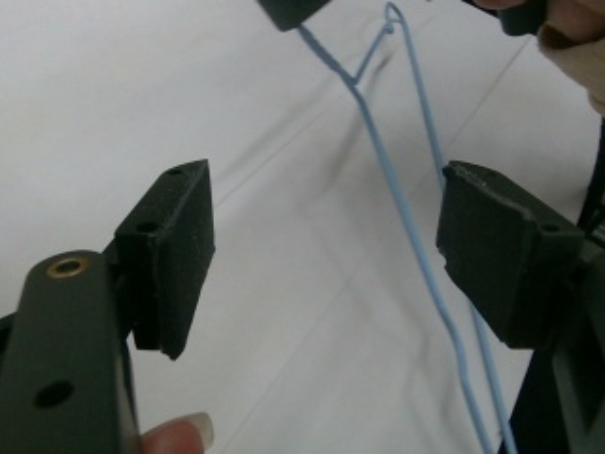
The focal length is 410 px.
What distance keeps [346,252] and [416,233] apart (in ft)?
0.169

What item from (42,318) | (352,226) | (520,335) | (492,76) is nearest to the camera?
(42,318)

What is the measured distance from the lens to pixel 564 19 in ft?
0.653

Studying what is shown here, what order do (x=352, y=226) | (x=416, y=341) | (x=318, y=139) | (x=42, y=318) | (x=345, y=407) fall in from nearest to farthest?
1. (x=42, y=318)
2. (x=345, y=407)
3. (x=416, y=341)
4. (x=352, y=226)
5. (x=318, y=139)

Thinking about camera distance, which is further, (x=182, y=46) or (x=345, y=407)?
(x=182, y=46)

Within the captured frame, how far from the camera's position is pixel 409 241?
0.859 ft

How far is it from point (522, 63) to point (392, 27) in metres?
0.134

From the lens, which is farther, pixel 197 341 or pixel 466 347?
pixel 466 347

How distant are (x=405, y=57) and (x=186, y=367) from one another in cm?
32.4

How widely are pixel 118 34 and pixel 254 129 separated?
14.3 centimetres

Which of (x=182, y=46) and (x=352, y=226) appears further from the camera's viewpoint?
(x=182, y=46)

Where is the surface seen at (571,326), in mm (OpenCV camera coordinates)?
(50, 18, 75)

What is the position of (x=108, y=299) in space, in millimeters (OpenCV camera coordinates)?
(-32, 12, 66)

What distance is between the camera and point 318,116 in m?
0.311

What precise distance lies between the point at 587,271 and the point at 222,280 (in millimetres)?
178

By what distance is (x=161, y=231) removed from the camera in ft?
0.252

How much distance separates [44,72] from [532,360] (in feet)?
1.202

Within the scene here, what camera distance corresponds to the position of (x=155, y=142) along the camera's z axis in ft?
0.879

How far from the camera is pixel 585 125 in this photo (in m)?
0.365

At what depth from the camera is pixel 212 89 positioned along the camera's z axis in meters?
0.306

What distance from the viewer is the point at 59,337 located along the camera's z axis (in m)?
0.059

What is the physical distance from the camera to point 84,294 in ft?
0.220

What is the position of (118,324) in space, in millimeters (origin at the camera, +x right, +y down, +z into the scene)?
(-29, 16, 65)
